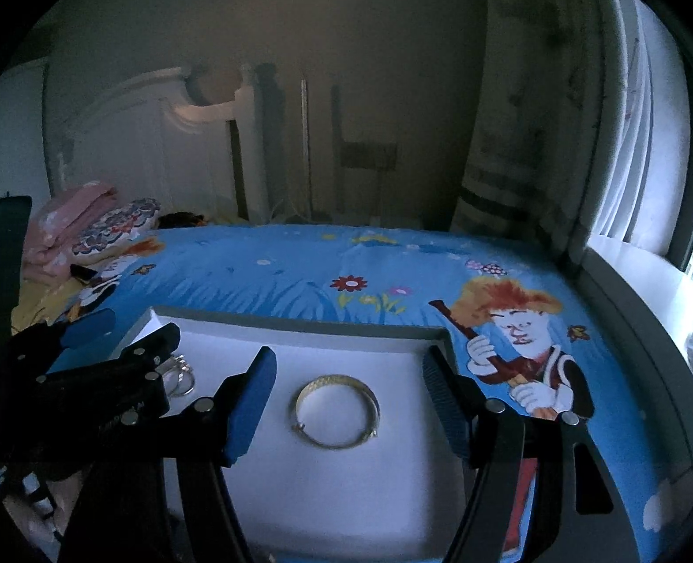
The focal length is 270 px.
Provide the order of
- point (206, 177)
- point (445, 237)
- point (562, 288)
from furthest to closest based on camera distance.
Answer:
point (206, 177)
point (445, 237)
point (562, 288)

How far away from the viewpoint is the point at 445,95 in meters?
0.65

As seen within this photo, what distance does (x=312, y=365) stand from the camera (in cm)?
21.6

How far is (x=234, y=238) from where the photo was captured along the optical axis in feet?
1.40

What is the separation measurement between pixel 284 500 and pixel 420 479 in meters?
0.09

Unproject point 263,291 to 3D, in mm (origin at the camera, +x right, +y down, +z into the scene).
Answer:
(-97, 12, 309)

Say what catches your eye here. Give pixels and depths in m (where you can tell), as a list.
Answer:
- shallow white tray [383,346]: 0.223 m
- gold bangle [337,411]
- curtain [537,147]: 0.423 m
- silver bracelet [180,377]

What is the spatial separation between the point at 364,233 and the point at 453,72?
25.79 inches

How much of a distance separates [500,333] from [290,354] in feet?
0.68

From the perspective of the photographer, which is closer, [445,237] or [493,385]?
[493,385]

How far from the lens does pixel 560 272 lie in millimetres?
343

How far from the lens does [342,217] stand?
92.1 cm

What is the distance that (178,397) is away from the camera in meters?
0.18

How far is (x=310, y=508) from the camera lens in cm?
12.2

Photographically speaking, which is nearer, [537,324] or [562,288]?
[537,324]

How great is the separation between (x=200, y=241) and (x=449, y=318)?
40.4 centimetres

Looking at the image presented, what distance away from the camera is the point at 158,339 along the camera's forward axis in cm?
13.0

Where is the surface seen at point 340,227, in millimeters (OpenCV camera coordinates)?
(-10, -91, 450)
